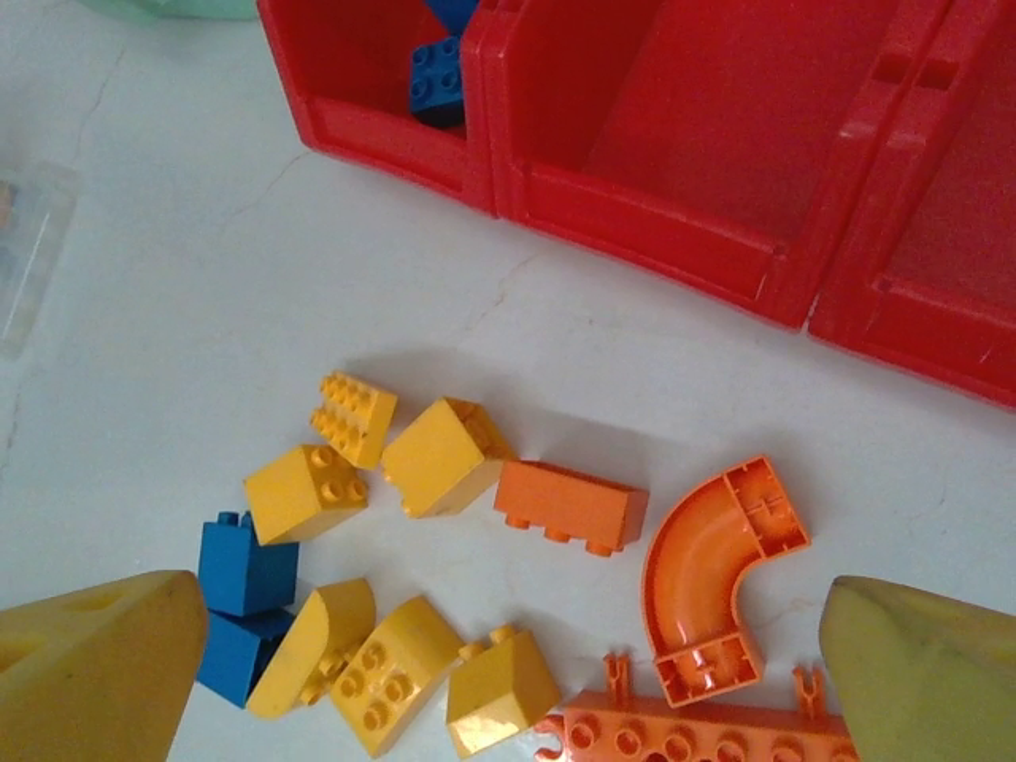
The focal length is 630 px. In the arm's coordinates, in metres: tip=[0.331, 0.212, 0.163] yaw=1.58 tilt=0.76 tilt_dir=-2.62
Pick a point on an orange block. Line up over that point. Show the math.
Orange block: pixel (573, 504)
Where the gripper would land: (678, 541)
Gap right in the picture ≈ -0.031 m
Gap up in the picture ≈ 0.012 m
Picture right, in the arm's axes = (cos(yaw), sin(yaw)) = (cos(1.58), sin(1.58)) = (-0.009, 1.000)
Picture up, in the arm's axes = (-sin(yaw), cos(yaw)) = (-1.000, -0.009)
Move = gap right × picture right + gap up × picture up = -0.031 × (-0.009, 1.000) + 0.012 × (-1.000, -0.009) = (-0.012, -0.031) m
Goal = tip + move = (0.331, 0.212) + (-0.012, -0.031) = (0.319, 0.181) m
Distance to move = √((-0.012)² + (-0.031)²) = 0.033 m
Lined up before moving (within 0.02 m)? 0.033 ≥ 0.02, so no
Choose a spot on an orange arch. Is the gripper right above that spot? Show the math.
Orange arch: pixel (738, 523)
Where the gripper would land: (678, 541)
Gap right in the picture ≈ 0.021 m
Gap up in the picture ≈ 0.006 m
Picture right, in the arm's axes = (cos(yaw), sin(yaw)) = (cos(1.58), sin(1.58)) = (-0.009, 1.000)
Picture up, in the arm's axes = (-sin(yaw), cos(yaw)) = (-1.000, -0.009)
Move = gap right × picture right + gap up × picture up = 0.021 × (-0.009, 1.000) + 0.006 × (-1.000, -0.009) = (-0.006, 0.021) m
Goal = tip + move = (0.331, 0.212) + (-0.006, 0.021) = (0.325, 0.233) m
Distance to move = √((-0.006)² + 0.021²) = 0.022 m
Lined up (within 0.02 m)? 0.022 ≥ 0.02, so no
